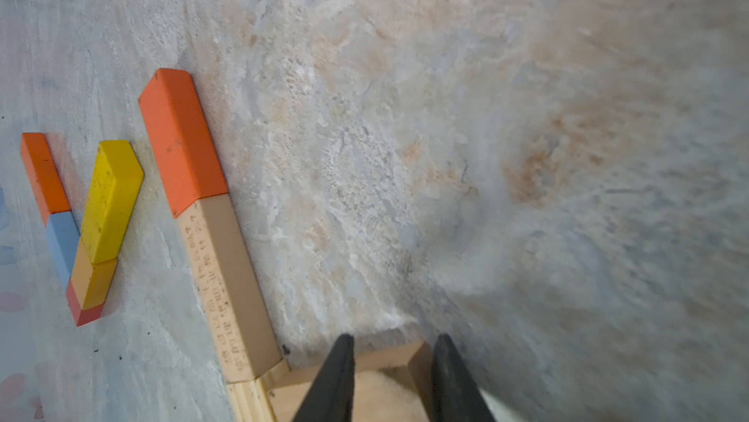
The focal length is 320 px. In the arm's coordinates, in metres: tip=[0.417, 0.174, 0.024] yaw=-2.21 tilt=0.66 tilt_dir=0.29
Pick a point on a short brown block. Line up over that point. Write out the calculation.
Short brown block: pixel (388, 359)
Going straight down, the gripper lands at: (400, 351)
Error right in the image ≈ -0.005 m
Error up in the image ≈ -0.005 m
Image right, in the arm's axes = (cos(yaw), sin(yaw)) = (cos(-2.21), sin(-2.21)) = (-0.597, -0.803)
Image up, in the arm's axes = (-sin(yaw), cos(yaw)) = (0.803, -0.597)
Move = error right × image right + error up × image up = -0.005 × (-0.597, -0.803) + (-0.005) × (0.803, -0.597) = (-0.001, 0.007) m
Goal = tip + move = (0.417, 0.174) + (-0.001, 0.007) = (0.416, 0.181) m
Length of the move = √((-0.001)² + 0.007²) = 0.007 m
Lined up before moving (within 0.02 m)? 0.007 < 0.02, so yes
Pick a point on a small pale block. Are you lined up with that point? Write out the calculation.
Small pale block: pixel (249, 409)
Going straight down, the gripper lands at: (400, 351)
Error right in the image ≈ -0.072 m
Error up in the image ≈ -0.047 m
Image right, in the arm's axes = (cos(yaw), sin(yaw)) = (cos(-2.21), sin(-2.21)) = (-0.597, -0.803)
Image up, in the arm's axes = (-sin(yaw), cos(yaw)) = (0.803, -0.597)
Move = error right × image right + error up × image up = -0.072 × (-0.597, -0.803) + (-0.047) × (0.803, -0.597) = (0.005, 0.086) m
Goal = tip + move = (0.417, 0.174) + (0.005, 0.086) = (0.422, 0.260) m
Length of the move = √(0.005² + 0.086²) = 0.086 m
Lined up (within 0.02 m)? 0.086 ≥ 0.02, so no
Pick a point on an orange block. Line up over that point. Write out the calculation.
Orange block: pixel (180, 138)
Going straight down, the gripper lands at: (400, 351)
Error right in the image ≈ -0.111 m
Error up in the image ≈ 0.060 m
Image right, in the arm's axes = (cos(yaw), sin(yaw)) = (cos(-2.21), sin(-2.21)) = (-0.597, -0.803)
Image up, in the arm's axes = (-sin(yaw), cos(yaw)) = (0.803, -0.597)
Move = error right × image right + error up × image up = -0.111 × (-0.597, -0.803) + 0.060 × (0.803, -0.597) = (0.114, 0.053) m
Goal = tip + move = (0.417, 0.174) + (0.114, 0.053) = (0.531, 0.227) m
Length of the move = √(0.114² + 0.053²) = 0.126 m
Lined up before moving (within 0.02 m)? 0.126 ≥ 0.02, so no
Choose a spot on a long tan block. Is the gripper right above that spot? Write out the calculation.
Long tan block: pixel (227, 281)
Going straight down, the gripper lands at: (400, 351)
Error right in the image ≈ -0.084 m
Error up in the image ≈ 0.002 m
Image right, in the arm's axes = (cos(yaw), sin(yaw)) = (cos(-2.21), sin(-2.21)) = (-0.597, -0.803)
Image up, in the arm's axes = (-sin(yaw), cos(yaw)) = (0.803, -0.597)
Move = error right × image right + error up × image up = -0.084 × (-0.597, -0.803) + 0.002 × (0.803, -0.597) = (0.052, 0.066) m
Goal = tip + move = (0.417, 0.174) + (0.052, 0.066) = (0.469, 0.240) m
Length of the move = √(0.052² + 0.066²) = 0.084 m
Lined up (within 0.02 m)? 0.084 ≥ 0.02, so no
